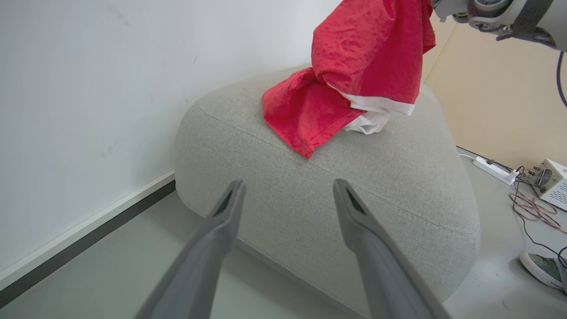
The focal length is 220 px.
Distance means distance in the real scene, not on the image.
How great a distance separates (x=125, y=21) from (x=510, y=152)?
189.6cm

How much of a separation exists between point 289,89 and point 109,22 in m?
0.309

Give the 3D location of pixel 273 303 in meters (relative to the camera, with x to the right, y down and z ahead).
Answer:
(-0.021, 0.293, 0.459)

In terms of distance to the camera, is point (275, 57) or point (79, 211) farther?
point (275, 57)

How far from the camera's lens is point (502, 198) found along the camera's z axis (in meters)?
1.051

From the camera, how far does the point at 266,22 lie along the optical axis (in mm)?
675

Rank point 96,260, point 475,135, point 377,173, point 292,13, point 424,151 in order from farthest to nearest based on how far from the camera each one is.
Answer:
point 475,135
point 292,13
point 96,260
point 424,151
point 377,173

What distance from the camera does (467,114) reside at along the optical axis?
1280 mm

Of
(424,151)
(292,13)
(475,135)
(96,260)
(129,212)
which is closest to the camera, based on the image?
(424,151)

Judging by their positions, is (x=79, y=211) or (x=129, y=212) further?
(x=129, y=212)

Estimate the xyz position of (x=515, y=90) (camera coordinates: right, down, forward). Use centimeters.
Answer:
(127.4, -42.7, 111.2)

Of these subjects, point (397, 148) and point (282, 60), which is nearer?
point (397, 148)

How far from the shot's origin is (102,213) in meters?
0.455

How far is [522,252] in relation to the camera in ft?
2.400

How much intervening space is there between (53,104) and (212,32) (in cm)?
36.0

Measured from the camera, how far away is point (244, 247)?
1.536 ft

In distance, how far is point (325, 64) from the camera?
0.904ft

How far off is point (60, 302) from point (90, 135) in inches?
12.45

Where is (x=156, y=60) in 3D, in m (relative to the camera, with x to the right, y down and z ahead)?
(-0.257, -0.217, 0.426)

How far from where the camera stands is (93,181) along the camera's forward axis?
415mm

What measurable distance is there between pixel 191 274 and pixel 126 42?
46.4cm

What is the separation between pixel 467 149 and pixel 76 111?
1.853 metres

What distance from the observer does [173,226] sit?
1.809 ft
